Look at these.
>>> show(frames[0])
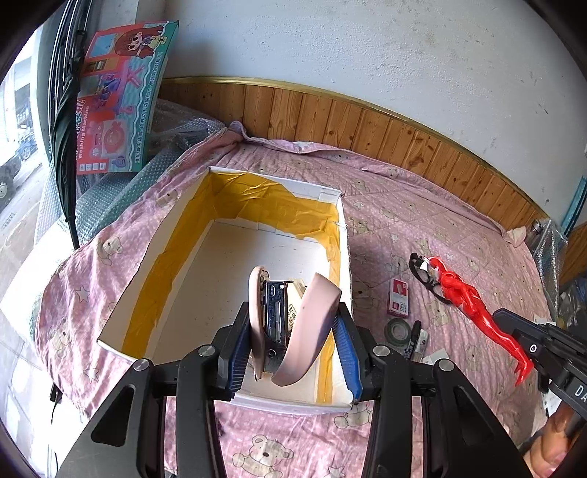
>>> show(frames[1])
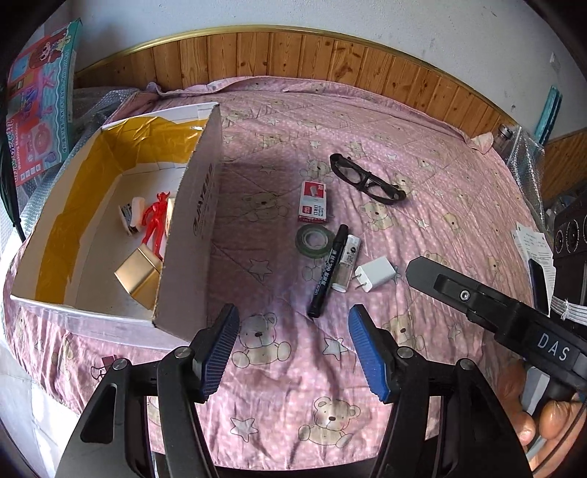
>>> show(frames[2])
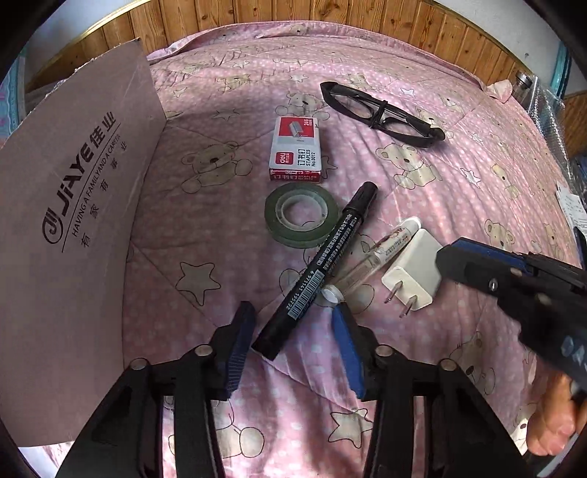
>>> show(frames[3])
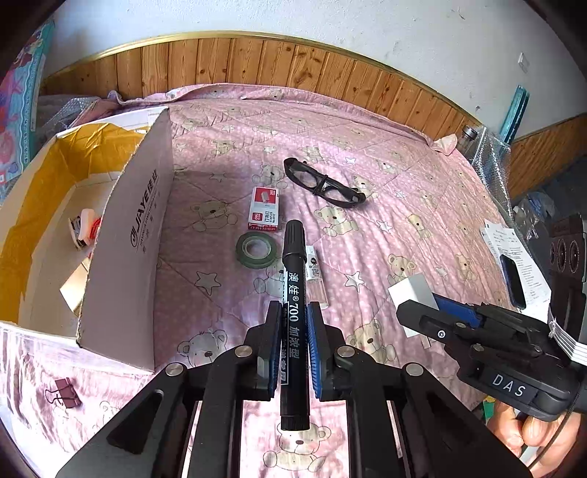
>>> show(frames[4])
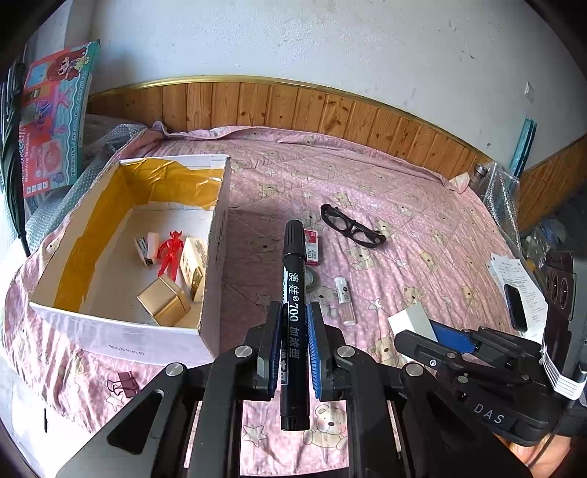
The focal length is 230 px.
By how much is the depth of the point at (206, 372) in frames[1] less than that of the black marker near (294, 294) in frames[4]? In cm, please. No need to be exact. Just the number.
6
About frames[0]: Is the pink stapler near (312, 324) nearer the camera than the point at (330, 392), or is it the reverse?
pink stapler near (312, 324)
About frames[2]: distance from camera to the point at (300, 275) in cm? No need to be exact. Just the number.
13
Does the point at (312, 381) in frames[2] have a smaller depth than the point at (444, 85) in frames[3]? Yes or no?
Yes
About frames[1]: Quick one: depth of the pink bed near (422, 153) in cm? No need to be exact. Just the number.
48
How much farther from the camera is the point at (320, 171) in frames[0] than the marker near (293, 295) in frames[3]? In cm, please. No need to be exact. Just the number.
49
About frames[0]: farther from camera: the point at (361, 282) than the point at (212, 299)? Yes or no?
Yes
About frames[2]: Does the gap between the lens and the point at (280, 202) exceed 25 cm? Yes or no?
No
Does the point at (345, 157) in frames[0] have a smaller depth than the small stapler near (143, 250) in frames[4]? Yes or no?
No
